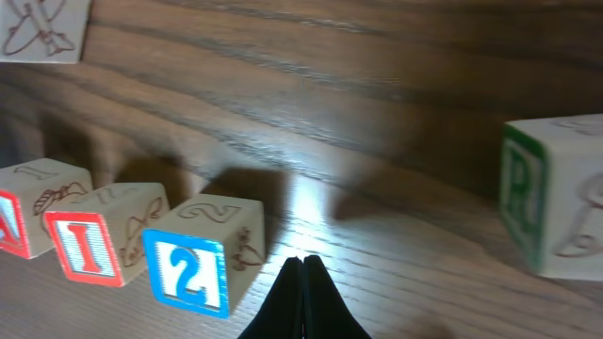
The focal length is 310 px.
As far as I can tell, point (431,275) is 4 inches from the camera.
The distance from point (454,34) to point (256,230) is 3 inches.
The range from the camera to point (454,34) is 3 inches.
